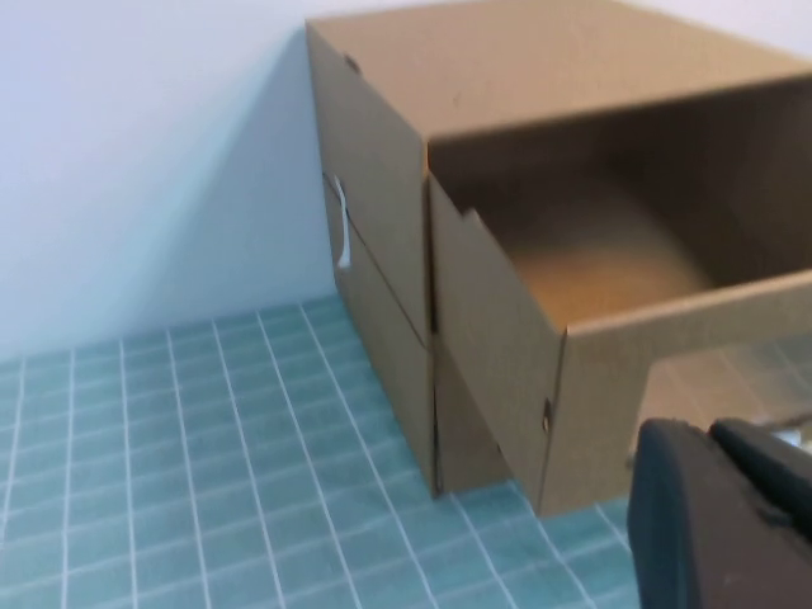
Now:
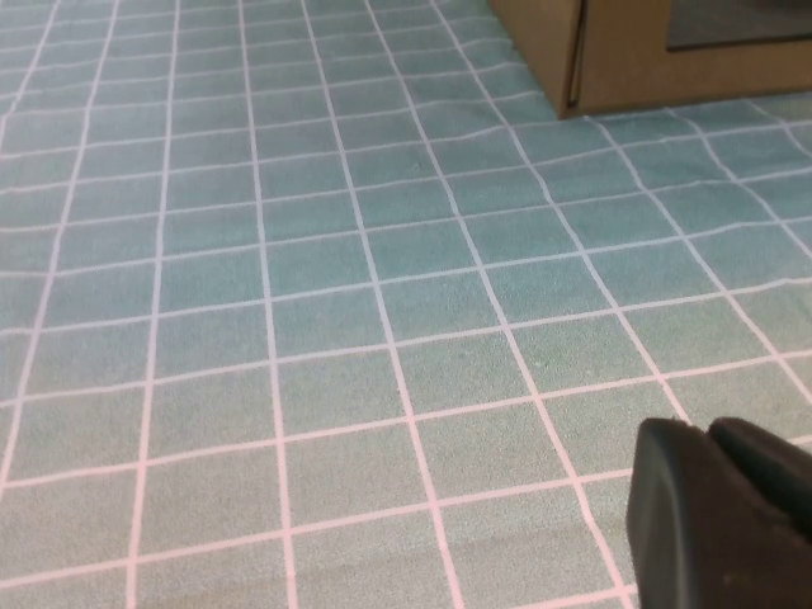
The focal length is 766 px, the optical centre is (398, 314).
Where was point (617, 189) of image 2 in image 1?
[476, 577]
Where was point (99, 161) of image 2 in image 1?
[78, 589]
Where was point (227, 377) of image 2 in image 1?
out of view
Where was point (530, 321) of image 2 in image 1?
out of view
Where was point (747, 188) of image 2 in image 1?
[568, 567]
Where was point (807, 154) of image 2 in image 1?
[609, 525]
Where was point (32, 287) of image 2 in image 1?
out of view
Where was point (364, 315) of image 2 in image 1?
out of view
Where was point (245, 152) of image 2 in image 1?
[194, 565]
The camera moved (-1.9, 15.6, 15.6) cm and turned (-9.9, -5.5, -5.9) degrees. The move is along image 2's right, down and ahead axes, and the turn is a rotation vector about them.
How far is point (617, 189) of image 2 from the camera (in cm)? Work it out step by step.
Match in image 1: (476, 577)
Lens distortion: small
Corrected for the turn = (476, 577) rotated by (9.9, 5.5, 5.9) degrees = (526, 448)
Shift in y = 448 - 189 = 259 px
Pixels from centre = 448 - 314 = 134 px
Depth = (focal length × move down - pixels from centre × move ahead) / shift = (766 × 15.6 - 134 × 15.6) / 259 = (11949.6 - 2090.4) / 259 = 9859.2 / 259 = 38.1 cm
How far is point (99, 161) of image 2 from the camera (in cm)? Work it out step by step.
Match in image 1: (78, 589)
Lens distortion: small
Corrected for the turn = (78, 589) rotated by (9.9, 5.5, 5.9) degrees = (155, 413)
Shift in y = 413 - 161 = 252 px
Pixels from centre = 413 - 314 = 99 px
Depth = (focal length × move down - pixels from centre × move ahead) / shift = (766 × 15.6 - 99 × 15.6) / 252 = (11949.6 - 1544.4) / 252 = 10405.2 / 252 = 41.3 cm
